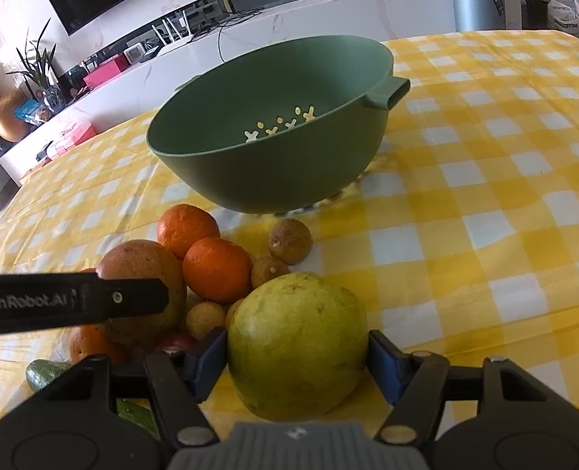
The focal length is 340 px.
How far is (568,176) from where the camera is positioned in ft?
0.64

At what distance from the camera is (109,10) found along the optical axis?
4.830ft

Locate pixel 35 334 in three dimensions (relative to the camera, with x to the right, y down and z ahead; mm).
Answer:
(-248, 93, 259)

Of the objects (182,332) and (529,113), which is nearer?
(182,332)

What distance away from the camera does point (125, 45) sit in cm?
168.1

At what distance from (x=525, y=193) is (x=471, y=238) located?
0.06 m

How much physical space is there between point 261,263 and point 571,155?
262mm

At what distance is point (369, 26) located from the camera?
1401 mm

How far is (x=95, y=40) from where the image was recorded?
160.8 cm

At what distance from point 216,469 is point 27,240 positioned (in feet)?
1.69

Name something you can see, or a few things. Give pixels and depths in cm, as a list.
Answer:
- big yellow-green fruit (298, 345): 11.0 cm

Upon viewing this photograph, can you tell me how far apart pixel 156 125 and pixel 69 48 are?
7.053ft

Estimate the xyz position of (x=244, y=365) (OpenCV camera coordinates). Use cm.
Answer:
(-1.6, 4.6, 11.5)

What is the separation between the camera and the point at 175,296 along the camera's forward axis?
0.636 feet

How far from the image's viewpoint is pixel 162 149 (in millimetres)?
249

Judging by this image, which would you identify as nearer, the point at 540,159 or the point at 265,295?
the point at 265,295

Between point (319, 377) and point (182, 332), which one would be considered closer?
point (319, 377)

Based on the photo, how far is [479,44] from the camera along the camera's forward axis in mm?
388
